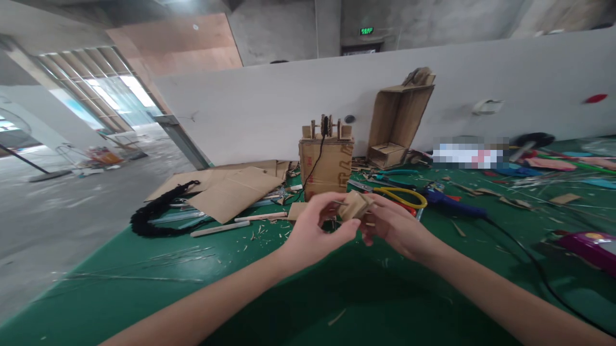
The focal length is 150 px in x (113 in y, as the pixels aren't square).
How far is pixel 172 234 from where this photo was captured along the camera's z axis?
0.338 metres

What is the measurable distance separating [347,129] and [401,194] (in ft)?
0.906

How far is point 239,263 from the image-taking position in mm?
273

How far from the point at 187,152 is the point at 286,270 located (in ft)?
2.061

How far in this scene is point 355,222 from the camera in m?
0.188

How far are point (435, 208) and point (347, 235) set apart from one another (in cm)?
27.5

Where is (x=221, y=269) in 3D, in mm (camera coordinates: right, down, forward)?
(-150, 225, 266)

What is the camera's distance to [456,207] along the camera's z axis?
32.2cm

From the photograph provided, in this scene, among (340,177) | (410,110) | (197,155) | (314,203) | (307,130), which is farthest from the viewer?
(197,155)

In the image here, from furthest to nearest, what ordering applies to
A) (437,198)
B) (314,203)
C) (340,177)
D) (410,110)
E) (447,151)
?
(447,151), (410,110), (437,198), (340,177), (314,203)

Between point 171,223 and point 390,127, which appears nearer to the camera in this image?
point 171,223

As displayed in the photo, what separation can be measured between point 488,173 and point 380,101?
42.8 cm

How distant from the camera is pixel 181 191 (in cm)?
48.1

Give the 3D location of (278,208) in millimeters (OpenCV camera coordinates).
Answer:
(-72, 120, 389)

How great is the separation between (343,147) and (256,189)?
295 mm

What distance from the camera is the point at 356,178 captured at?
49.1cm

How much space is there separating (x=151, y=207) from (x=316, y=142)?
501mm

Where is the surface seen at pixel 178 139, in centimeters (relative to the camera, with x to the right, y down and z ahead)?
(-45.3, -16.1, 53.4)

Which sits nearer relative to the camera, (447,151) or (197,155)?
(447,151)

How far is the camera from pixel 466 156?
0.471 meters

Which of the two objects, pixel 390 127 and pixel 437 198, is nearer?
pixel 437 198

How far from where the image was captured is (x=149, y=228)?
359mm

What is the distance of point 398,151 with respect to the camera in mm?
464
